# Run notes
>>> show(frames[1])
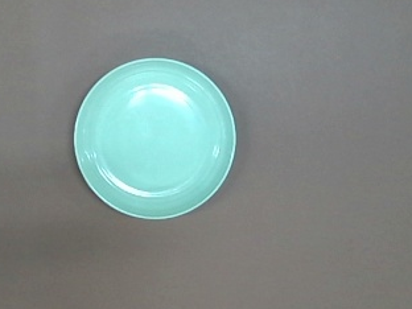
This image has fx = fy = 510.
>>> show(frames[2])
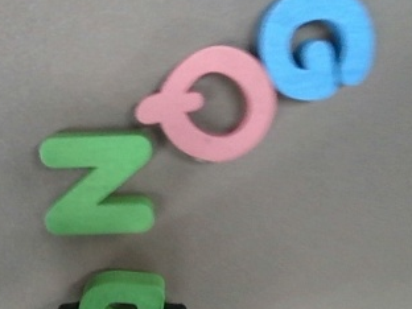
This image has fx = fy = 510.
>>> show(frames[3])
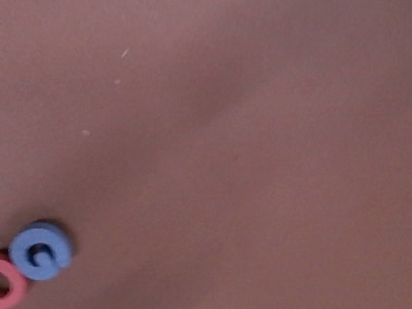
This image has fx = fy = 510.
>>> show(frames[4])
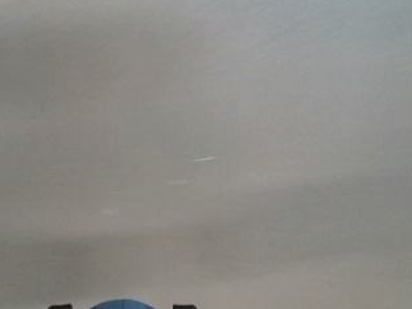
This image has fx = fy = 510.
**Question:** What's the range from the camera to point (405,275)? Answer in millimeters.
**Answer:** 246 mm

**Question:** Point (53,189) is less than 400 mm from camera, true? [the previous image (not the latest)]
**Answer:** Yep

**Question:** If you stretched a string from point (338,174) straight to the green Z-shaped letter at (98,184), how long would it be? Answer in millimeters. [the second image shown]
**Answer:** 75 mm

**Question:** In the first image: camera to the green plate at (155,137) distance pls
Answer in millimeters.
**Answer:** 646 mm

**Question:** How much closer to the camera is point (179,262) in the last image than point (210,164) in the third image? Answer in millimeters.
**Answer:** 49 mm

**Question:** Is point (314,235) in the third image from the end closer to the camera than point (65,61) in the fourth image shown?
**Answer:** Yep

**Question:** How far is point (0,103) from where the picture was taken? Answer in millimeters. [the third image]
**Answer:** 255 mm

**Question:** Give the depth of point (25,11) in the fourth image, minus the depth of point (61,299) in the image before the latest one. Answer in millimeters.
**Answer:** -101 mm

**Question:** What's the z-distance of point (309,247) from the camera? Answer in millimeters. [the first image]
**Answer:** 691 mm

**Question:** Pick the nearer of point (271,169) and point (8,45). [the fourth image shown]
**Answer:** Point (8,45)

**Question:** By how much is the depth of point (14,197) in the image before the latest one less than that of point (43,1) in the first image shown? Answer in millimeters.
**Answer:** 338 mm

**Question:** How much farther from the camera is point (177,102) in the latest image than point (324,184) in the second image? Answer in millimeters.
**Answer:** 43 mm

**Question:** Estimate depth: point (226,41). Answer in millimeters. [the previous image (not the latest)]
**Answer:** 261 mm

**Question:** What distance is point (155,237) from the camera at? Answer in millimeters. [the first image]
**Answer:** 663 mm

